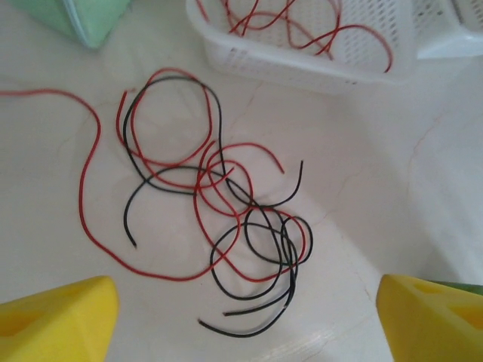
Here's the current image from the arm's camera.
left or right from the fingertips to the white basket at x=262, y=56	Right.
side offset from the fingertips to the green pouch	Left by 0.155 meters.
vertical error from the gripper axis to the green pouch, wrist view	Up by 0.088 meters.
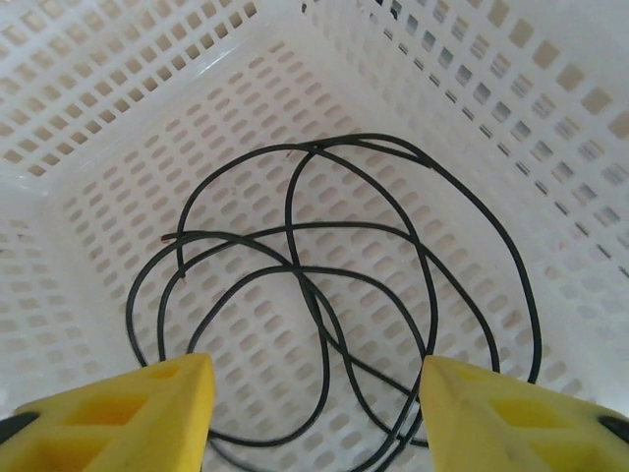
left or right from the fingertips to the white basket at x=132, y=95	Left.
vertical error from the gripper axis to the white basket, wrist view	Up by 0.045 meters.
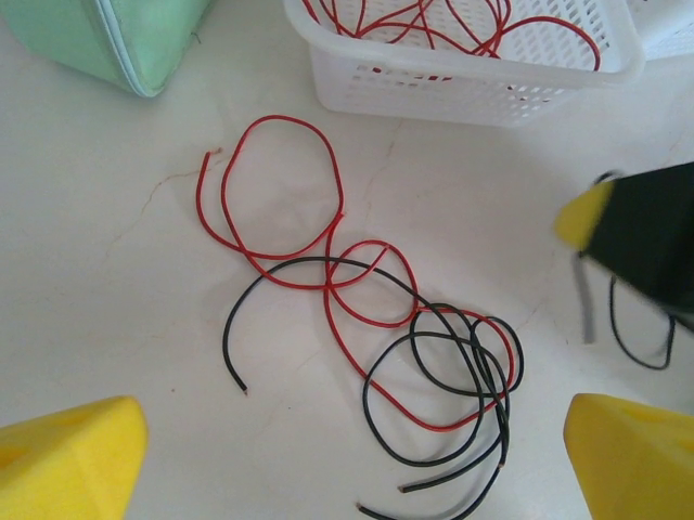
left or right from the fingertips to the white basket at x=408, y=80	Right.
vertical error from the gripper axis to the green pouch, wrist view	Up by 0.080 meters.
